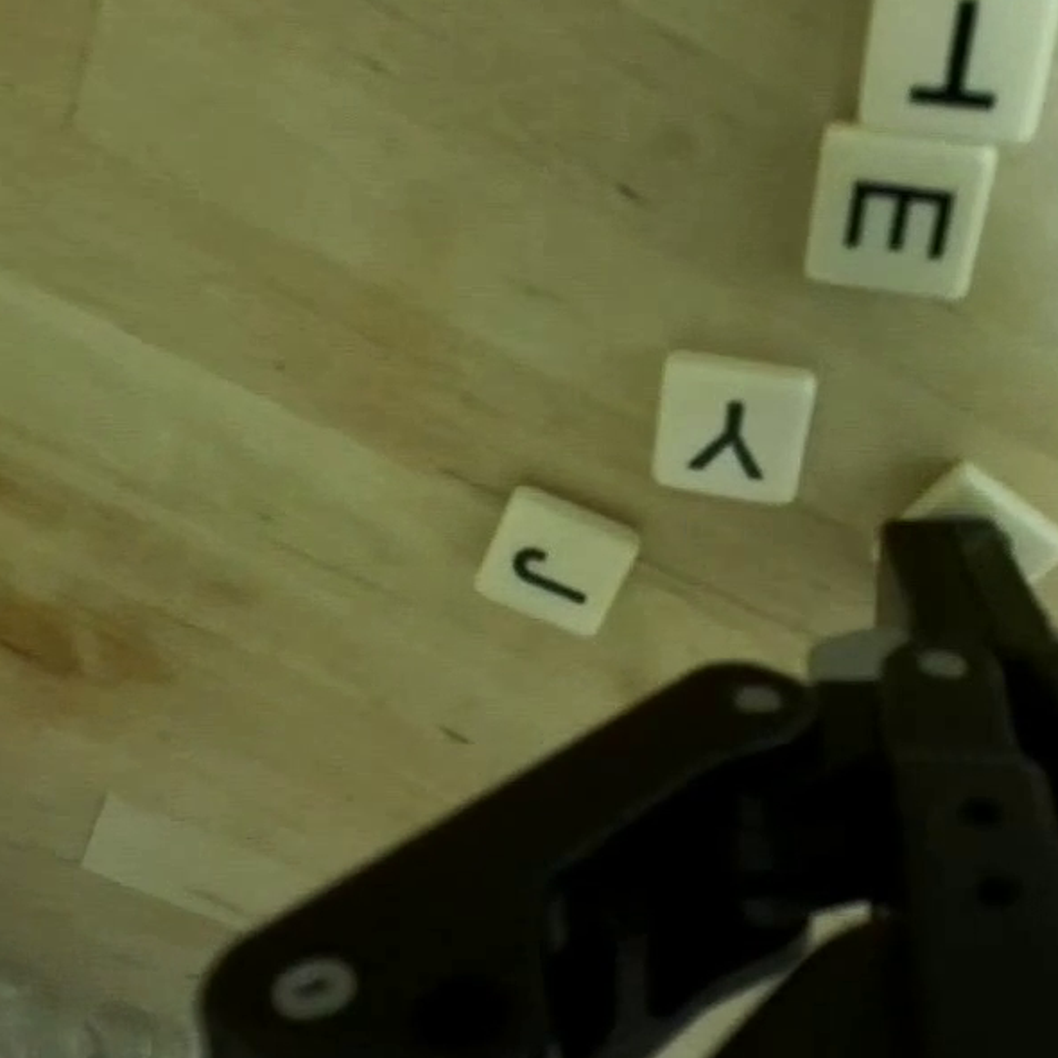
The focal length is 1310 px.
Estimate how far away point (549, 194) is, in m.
0.155
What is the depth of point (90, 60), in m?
0.152
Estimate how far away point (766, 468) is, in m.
0.168
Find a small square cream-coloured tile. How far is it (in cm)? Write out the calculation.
Position in the image: (563, 555)
Endpoints: (495, 536), (619, 589)
Apparent size = sqrt((619 - 495)**2 + (589 - 536)**2) = 135 px
True size ~ 1.8 cm
Depth = focal length * true size / apparent size = 1310 * 1.8 / 135 = 17.5 cm
